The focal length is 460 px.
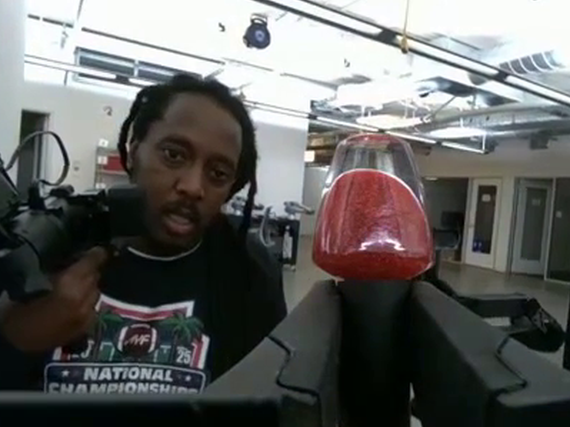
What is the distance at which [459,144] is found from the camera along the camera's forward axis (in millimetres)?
5059

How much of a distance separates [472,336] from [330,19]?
313.5cm

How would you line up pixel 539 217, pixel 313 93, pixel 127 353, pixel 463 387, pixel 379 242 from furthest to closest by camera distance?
1. pixel 313 93
2. pixel 539 217
3. pixel 127 353
4. pixel 379 242
5. pixel 463 387

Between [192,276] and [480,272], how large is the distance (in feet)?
15.816

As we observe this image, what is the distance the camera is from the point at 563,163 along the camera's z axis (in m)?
4.681

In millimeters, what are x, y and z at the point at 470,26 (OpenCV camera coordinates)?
(1526, -1536, 3730)

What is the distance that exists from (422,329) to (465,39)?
14.135 ft

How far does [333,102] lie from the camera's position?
5.327m

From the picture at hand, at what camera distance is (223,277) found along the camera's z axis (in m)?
0.657

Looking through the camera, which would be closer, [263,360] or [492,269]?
[263,360]

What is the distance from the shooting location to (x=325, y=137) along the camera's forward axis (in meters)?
5.467

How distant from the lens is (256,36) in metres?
4.595

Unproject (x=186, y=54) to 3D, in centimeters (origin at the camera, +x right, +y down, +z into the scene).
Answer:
(-99.0, -161.2, 485.8)

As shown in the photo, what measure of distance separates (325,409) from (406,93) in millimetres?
5435

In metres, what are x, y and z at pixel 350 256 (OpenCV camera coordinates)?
(0.013, 0.008, 0.092)

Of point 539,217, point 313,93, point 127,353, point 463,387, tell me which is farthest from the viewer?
point 313,93

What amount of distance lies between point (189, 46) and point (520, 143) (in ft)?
11.851

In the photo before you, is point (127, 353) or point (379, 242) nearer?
point (379, 242)

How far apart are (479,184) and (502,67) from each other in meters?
1.503

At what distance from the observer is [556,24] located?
370.5cm

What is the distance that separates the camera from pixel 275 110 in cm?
537.4

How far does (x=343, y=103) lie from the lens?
5.294 meters

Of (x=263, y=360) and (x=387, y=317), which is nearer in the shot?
(x=263, y=360)
